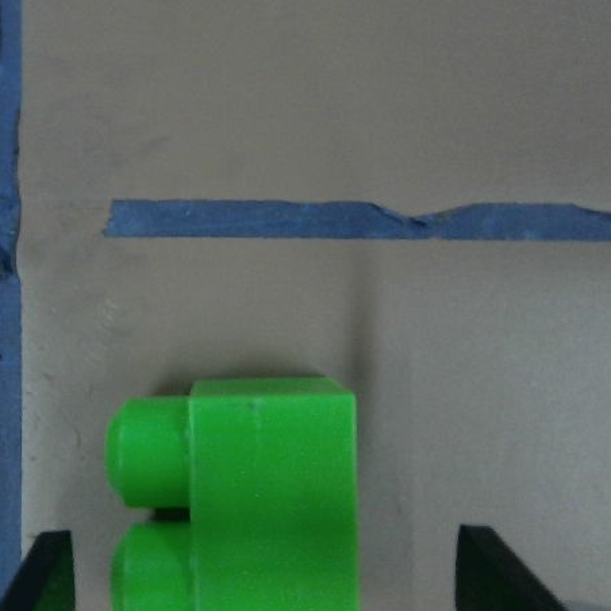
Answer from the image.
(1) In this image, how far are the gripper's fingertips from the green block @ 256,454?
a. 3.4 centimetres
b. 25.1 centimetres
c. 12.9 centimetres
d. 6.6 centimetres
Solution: a
